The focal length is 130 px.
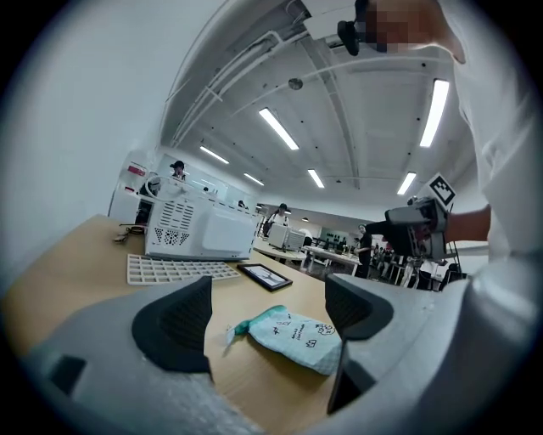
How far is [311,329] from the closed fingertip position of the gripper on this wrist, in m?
0.207

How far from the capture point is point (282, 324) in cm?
21.6

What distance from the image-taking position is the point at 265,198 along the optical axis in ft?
20.783

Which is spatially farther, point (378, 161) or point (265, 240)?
point (378, 161)

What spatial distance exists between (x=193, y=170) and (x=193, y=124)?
234.4 cm

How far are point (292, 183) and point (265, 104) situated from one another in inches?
147.67

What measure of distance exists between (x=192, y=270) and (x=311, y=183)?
18.724ft

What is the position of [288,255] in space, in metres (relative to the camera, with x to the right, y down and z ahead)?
(0.167, 0.413, 1.226)

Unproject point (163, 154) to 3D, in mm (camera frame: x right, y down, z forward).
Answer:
(-3960, -2170, 3589)

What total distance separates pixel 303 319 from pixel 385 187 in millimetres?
5638

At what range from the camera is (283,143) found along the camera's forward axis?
3.865 m

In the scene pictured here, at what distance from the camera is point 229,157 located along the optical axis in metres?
5.326

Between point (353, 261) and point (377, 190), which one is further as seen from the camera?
point (377, 190)

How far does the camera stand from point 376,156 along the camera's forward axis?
272.8 centimetres

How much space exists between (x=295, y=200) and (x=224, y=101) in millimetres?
4473

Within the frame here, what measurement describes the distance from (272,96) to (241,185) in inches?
169.48

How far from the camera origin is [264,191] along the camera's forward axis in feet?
21.095

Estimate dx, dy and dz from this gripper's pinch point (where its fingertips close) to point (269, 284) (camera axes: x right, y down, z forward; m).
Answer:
(-0.017, 0.204, 0.322)

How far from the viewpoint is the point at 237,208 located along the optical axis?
0.536 meters

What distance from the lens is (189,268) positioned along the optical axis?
1.208 ft

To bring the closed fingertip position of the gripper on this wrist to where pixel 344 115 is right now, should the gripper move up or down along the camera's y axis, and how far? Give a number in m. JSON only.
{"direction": "up", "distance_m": 1.981}

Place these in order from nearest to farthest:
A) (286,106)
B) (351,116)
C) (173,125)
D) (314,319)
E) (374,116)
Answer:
(314,319) < (374,116) < (351,116) < (286,106) < (173,125)

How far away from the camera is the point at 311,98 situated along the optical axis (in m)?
2.066

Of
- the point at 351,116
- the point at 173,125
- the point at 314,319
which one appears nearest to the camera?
the point at 314,319

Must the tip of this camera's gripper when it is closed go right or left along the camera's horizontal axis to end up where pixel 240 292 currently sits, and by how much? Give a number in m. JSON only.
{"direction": "left", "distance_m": 0.102}

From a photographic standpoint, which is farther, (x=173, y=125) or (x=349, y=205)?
(x=349, y=205)

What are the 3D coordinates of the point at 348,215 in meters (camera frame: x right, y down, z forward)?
(2.954, 0.067, 4.535)
